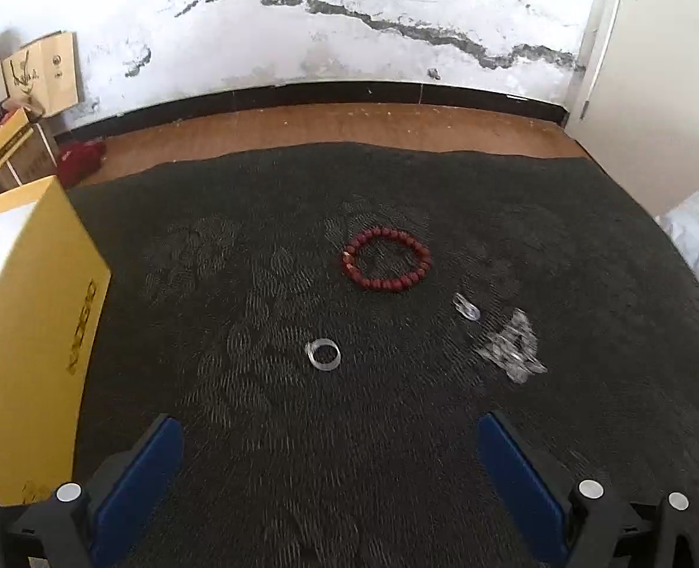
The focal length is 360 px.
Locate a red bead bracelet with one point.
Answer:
[386,258]

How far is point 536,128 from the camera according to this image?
4.842 feet

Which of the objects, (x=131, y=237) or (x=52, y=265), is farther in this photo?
(x=131, y=237)

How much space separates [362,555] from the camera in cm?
15.4

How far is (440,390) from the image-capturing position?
0.712ft

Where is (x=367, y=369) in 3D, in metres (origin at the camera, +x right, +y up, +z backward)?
(0.012, -0.054, -0.224)

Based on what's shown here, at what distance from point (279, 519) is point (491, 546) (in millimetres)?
124

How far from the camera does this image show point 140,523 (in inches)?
2.62

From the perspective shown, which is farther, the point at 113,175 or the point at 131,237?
the point at 113,175

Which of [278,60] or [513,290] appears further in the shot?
[278,60]

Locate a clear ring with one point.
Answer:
(322, 354)

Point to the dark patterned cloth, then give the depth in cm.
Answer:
[324, 521], 16.5 cm

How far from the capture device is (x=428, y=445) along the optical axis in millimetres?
195

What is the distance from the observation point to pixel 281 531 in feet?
0.525

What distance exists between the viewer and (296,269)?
271mm

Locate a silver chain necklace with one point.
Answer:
(512, 346)

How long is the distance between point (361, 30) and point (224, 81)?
0.581 m

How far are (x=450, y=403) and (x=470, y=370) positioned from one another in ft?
0.093

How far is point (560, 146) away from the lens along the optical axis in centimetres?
140.0

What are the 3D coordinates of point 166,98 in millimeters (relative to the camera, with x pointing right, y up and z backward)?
(-742, 791, -1229)

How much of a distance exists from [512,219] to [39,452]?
16.41 inches
